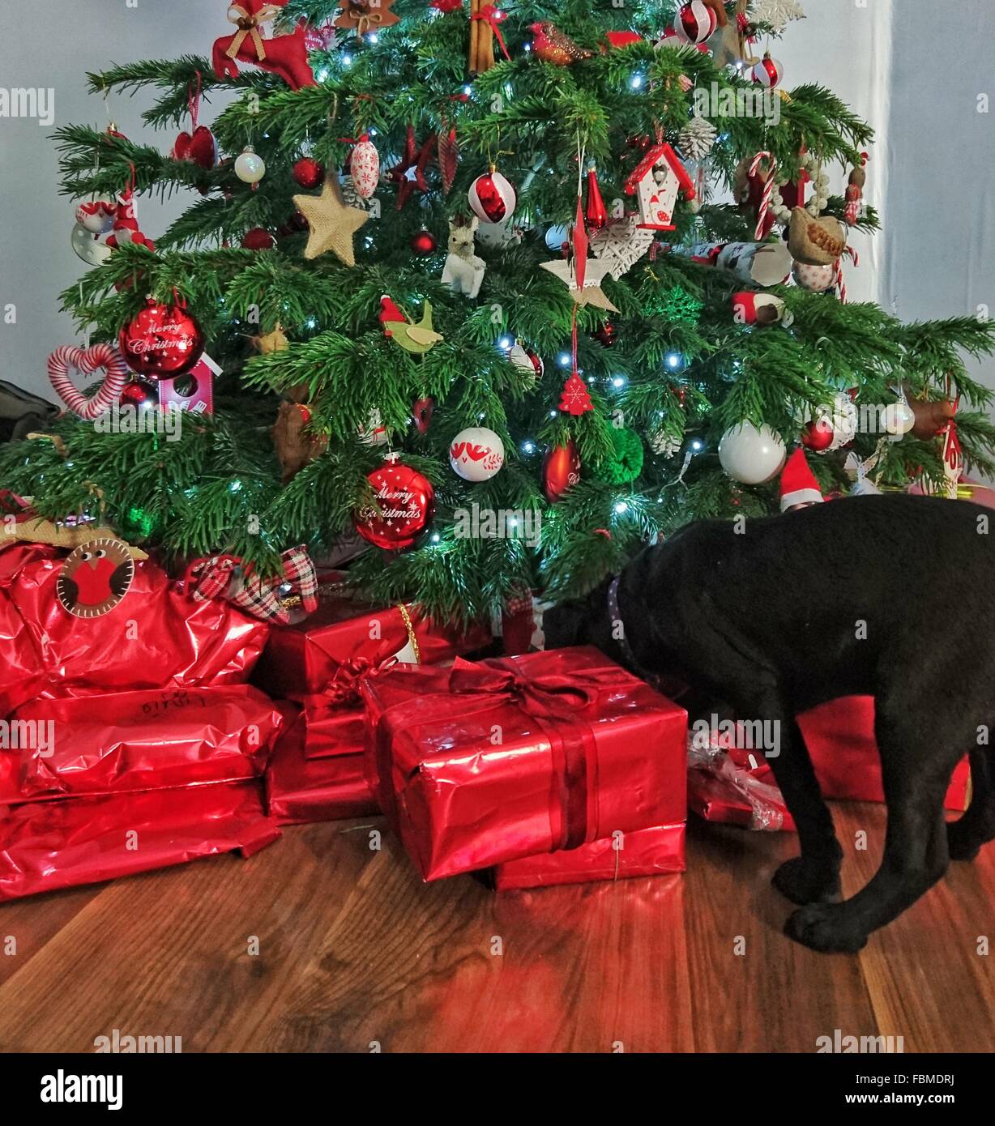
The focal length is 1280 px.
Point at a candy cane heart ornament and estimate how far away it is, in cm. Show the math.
Location: (88, 368)
Opposite edges: (49, 363), (121, 390)
Apparent size = √((121 − 49)² + (390 − 363)²) = 77 px
Actual size ≈ 9.4 cm
Distance = focal length × actual size / apparent size = 1280 × 9.4 / 77 = 156.3 cm
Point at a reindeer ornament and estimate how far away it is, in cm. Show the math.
Location: (463, 259)
Opposite edges: (462, 222), (464, 295)
Apparent size = √((464 − 462)² + (295 − 222)²) = 73 px
Actual size ≈ 8.2 cm
Distance = focal length × actual size / apparent size = 1280 × 8.2 / 73 = 143.8 cm
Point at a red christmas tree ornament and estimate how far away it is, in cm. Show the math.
Location: (395, 507)
Opposite edges: (384, 550), (407, 465)
Apparent size = √((407 − 384)² + (550 − 465)²) = 88 px
Actual size ≈ 9.2 cm
Distance = focal length × actual size / apparent size = 1280 × 9.2 / 88 = 133.8 cm
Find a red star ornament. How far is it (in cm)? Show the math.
Location: (412, 167)
Opposite edges: (398, 210), (429, 133)
Apparent size = √((429 − 398)² + (210 − 133)²) = 83 px
Actual size ≈ 9.6 cm
Distance = focal length × actual size / apparent size = 1280 × 9.6 / 83 = 148.0 cm
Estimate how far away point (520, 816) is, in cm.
114.9
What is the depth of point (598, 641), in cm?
129.0
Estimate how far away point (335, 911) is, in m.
1.18
